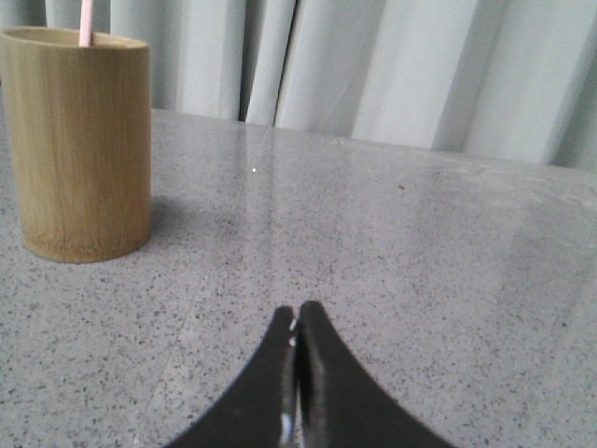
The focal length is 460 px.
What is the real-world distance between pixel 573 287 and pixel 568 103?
15.79 inches

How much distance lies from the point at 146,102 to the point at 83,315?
0.129 metres

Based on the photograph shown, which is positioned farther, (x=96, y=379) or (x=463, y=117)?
(x=463, y=117)

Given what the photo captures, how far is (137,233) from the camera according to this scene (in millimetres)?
306

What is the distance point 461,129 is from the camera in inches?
27.39

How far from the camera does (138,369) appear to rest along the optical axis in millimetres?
216

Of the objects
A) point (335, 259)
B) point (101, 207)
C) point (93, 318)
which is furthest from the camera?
point (335, 259)

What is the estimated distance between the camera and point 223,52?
634mm

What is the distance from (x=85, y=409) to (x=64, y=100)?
6.02 inches

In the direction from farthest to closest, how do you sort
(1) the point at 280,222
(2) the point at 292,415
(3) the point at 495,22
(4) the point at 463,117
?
(4) the point at 463,117
(3) the point at 495,22
(1) the point at 280,222
(2) the point at 292,415

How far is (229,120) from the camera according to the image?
66.4 centimetres

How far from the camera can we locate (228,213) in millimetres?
383

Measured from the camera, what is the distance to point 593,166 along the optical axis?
690mm

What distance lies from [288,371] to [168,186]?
0.360 metres

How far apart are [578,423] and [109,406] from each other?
0.218 m

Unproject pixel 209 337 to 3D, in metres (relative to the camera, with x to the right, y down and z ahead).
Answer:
(-0.045, 0.065, 0.242)

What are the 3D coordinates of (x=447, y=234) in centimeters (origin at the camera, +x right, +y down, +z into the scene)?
(13.3, 1.9, 40.4)

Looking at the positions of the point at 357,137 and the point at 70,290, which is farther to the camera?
the point at 357,137

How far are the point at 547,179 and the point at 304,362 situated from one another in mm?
622

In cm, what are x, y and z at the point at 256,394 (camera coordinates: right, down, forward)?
(-0.6, 2.9, 7.5)

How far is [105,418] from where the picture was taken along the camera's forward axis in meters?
0.190

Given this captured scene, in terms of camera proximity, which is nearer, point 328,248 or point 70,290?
point 70,290

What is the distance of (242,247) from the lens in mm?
334
